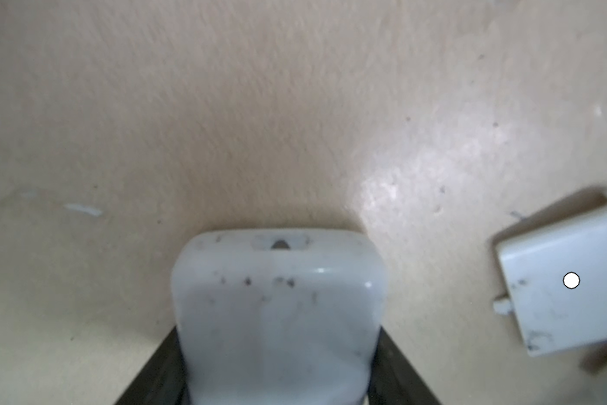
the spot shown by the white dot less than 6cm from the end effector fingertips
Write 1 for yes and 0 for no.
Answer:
0
